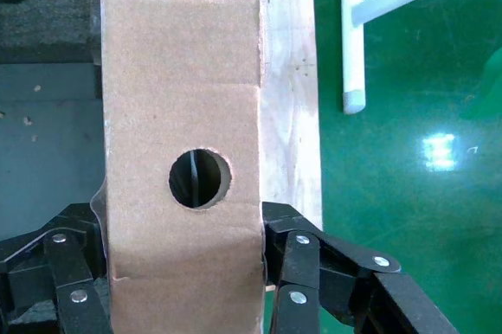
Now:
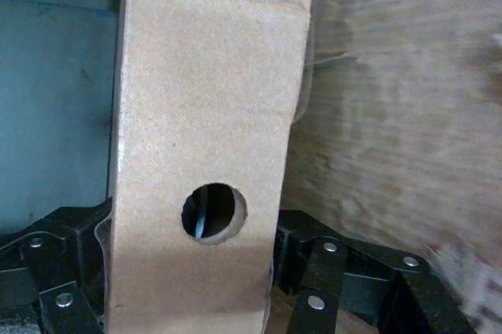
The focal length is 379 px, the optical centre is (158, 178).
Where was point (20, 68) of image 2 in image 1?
[49, 138]
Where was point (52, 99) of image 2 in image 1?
[69, 153]
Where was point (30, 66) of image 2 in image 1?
[55, 135]
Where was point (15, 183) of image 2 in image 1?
[51, 208]
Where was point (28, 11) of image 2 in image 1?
[51, 105]
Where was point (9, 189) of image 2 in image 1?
[48, 212]
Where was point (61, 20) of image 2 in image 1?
[70, 107]
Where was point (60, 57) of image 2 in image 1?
[71, 128]
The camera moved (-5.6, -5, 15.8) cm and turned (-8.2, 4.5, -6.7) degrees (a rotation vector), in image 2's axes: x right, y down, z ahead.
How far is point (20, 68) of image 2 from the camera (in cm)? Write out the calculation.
Match in image 1: (49, 138)
Lens distortion: small
Corrected for the turn = (49, 138) rotated by (8.2, -4.5, 6.7) degrees = (21, 65)
Shift in y = 65 - 68 = -3 px, too small to triangulate
Depth by eye: about 26.3 cm
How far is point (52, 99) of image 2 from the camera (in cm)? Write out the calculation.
Match in image 1: (69, 153)
Lens distortion: small
Corrected for the turn = (69, 153) rotated by (8.2, -4.5, 6.7) degrees = (42, 84)
Shift in y = 84 - 99 = -15 px
Pixels from centre = 84 - 178 = -94 px
Depth = (focal length * move down - pixels from centre * move ahead) / shift = (379 * (-5) - (-94) * 15.8) / (-15) = (-1895 - (-1485.2)) / (-15) = -409.8 / (-15) = 27.3 cm
